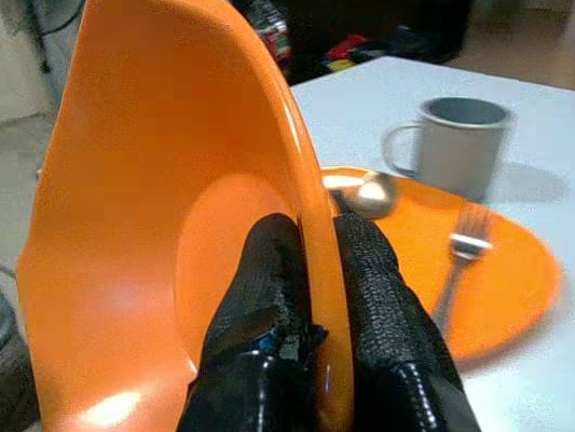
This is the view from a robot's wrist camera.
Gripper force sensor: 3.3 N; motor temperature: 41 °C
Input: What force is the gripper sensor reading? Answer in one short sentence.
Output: The gripper force sensor reads 3.3 N.
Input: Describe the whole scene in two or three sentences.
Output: A gripper with black, textured fingers is holding the rim of a glossy orange bowl-like dish. Behind it, an orange plate with a spoon and a fork on it sits on a white table, next to a grey mug. The background is blurry, with a dark area and some colourful items beyond the table.
Input: Tell me the distance from the viewpoint to the fork at (461, 258).
Output: 35.4 centimeters
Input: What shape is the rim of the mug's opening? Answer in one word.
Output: Round
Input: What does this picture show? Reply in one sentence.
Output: A black gripper holds an orange dish by its rim near a white table set with an orange plate, cutlery and a grey mug.
